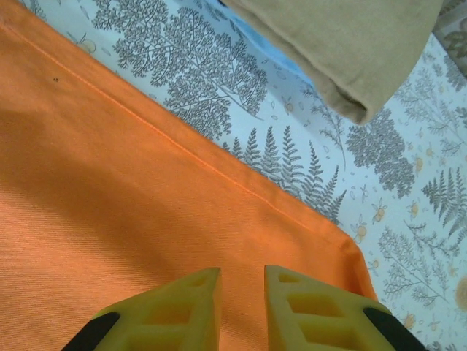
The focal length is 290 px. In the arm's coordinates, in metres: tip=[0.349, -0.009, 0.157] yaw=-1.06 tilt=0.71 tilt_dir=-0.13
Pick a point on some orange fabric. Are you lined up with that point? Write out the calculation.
Orange fabric: at (120, 202)
Spot straight below the gripper: (162, 239)
Gap right in the image ~ -0.028 m
Gap up in the image ~ 0.027 m
Image right, in the arm's axes = (cos(yaw), sin(yaw)) = (cos(-1.06), sin(-1.06)) = (0.489, -0.872)
Image up, in the arm's axes = (-sin(yaw), cos(yaw)) = (0.872, 0.489)
Move = gap right * image right + gap up * image up = -0.028 * (0.489, -0.872) + 0.027 * (0.872, 0.489) = (0.010, 0.038) m
Goal = tip + move = (0.349, -0.009) + (0.010, 0.038) = (0.359, 0.029) m
Length of the move = sqrt(0.010**2 + 0.038**2) = 0.039 m
Lined up (within 0.02 m)? 0.039 >= 0.02, so no
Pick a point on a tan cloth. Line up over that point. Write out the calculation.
Tan cloth: at (359, 49)
Spot straight below the gripper: (162, 239)
Gap right in the image ~ 0.123 m
Gap up in the image ~ 0.134 m
Image right, in the arm's axes = (cos(yaw), sin(yaw)) = (cos(-1.06), sin(-1.06)) = (0.489, -0.872)
Image up, in the arm's axes = (-sin(yaw), cos(yaw)) = (0.872, 0.489)
Move = gap right * image right + gap up * image up = 0.123 * (0.489, -0.872) + 0.134 * (0.872, 0.489) = (0.177, -0.042) m
Goal = tip + move = (0.349, -0.009) + (0.177, -0.042) = (0.526, -0.051) m
Length of the move = sqrt(0.177**2 + (-0.042)**2) = 0.182 m
Lined up to begin with (within 0.02 m)? 0.182 >= 0.02, so no
